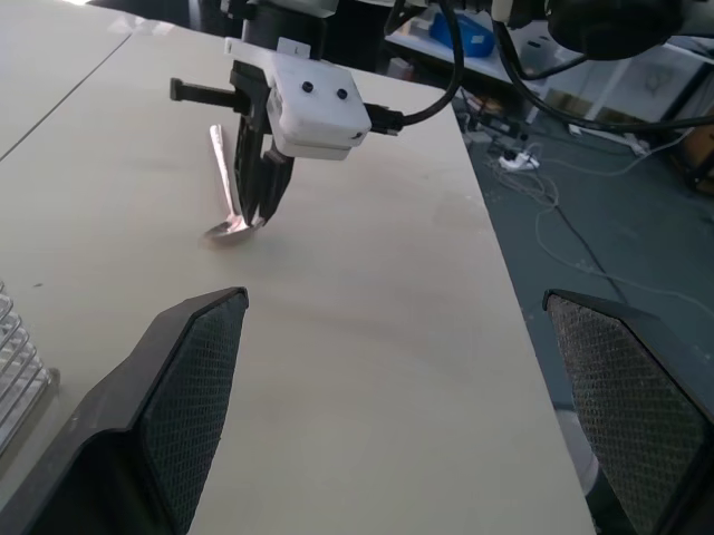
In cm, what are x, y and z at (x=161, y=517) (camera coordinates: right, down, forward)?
(-2.9, 3.7, 6.3)

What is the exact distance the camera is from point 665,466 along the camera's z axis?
0.064m

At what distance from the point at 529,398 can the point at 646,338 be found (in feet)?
0.713

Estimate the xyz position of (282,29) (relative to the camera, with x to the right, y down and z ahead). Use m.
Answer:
(-0.040, -0.131, 0.235)

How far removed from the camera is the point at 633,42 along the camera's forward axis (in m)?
0.233

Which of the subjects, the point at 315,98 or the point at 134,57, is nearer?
the point at 315,98

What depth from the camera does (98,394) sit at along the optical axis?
6.1cm

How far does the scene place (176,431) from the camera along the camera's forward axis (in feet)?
0.217

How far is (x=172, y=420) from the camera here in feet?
0.212

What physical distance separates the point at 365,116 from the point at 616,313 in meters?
0.171

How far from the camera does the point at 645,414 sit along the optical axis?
0.223 ft

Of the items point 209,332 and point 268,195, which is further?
point 268,195

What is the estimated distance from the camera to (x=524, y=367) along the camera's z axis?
0.286 m

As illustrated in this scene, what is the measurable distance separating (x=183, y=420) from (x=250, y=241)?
0.247 m

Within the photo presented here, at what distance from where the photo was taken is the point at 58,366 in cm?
21.9

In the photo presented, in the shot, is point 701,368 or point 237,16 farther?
point 237,16

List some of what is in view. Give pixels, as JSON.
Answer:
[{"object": "dark floor", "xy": [625, 246]}]

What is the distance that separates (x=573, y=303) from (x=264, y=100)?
197 mm
